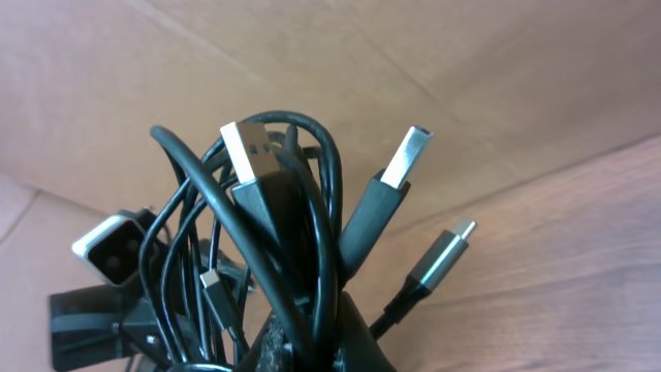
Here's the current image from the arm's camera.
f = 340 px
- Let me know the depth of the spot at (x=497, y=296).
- 49.4 cm
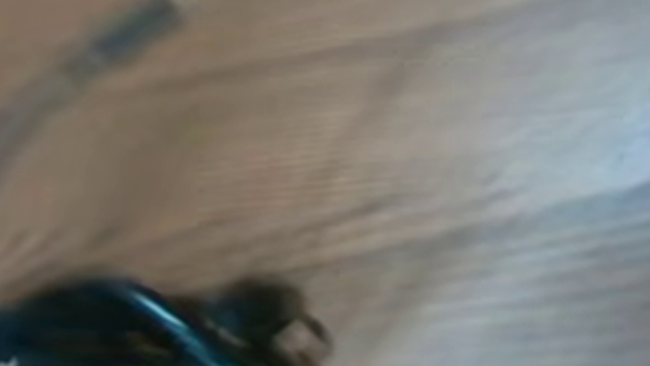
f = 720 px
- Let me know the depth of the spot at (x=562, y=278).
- 36.4 cm
